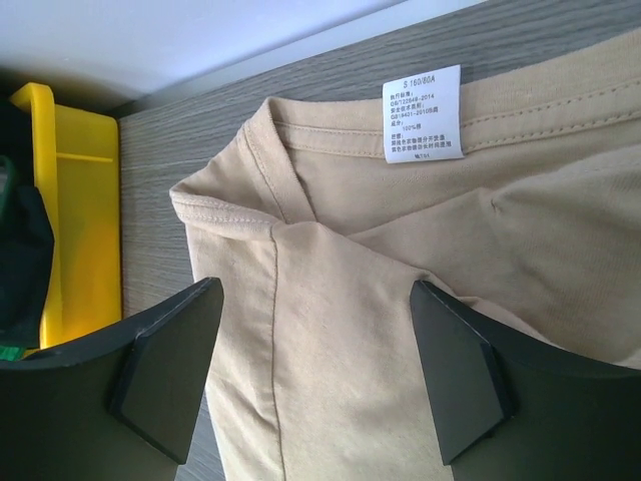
The way the white label must go, vertically in the frame, to land at the tan cloth at pixel x=316, y=232 is down.
In image terms, to be aligned with the gripper, the white label must travel to the left.
The horizontal direction the white label must move in the image to reach the tan cloth at pixel x=316, y=232 is left.
